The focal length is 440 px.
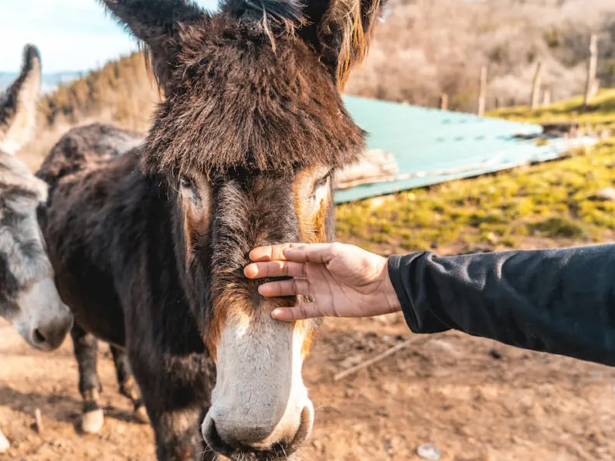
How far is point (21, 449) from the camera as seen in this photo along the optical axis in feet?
12.2

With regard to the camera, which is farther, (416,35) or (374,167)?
(416,35)

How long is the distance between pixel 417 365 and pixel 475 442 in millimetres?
1094

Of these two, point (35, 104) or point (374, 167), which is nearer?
point (35, 104)

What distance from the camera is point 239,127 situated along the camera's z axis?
1.62 m

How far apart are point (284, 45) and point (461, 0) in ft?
96.7

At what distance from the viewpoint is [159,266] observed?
2436 mm

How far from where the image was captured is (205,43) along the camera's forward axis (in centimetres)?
184

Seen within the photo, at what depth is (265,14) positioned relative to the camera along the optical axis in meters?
1.79

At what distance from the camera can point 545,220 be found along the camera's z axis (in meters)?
8.62

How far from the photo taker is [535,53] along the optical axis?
31758 millimetres

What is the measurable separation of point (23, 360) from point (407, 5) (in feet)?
73.3

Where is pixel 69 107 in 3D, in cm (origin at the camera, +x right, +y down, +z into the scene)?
(-586, -302, 1031)

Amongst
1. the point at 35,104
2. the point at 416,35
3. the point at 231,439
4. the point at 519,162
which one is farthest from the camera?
the point at 416,35

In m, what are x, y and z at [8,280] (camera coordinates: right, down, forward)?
(-1.84, 0.31, 2.55)

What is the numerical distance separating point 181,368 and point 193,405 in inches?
9.8

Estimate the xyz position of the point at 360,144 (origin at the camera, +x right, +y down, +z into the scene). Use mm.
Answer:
(226, -371, 1909)

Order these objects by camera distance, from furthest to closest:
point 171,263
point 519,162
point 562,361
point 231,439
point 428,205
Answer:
point 519,162 > point 428,205 > point 562,361 > point 171,263 > point 231,439

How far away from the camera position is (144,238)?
8.38ft

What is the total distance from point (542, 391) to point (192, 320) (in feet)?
11.8

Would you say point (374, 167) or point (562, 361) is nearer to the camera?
point (562, 361)

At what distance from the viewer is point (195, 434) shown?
2434 millimetres

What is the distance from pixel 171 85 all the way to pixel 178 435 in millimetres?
1862
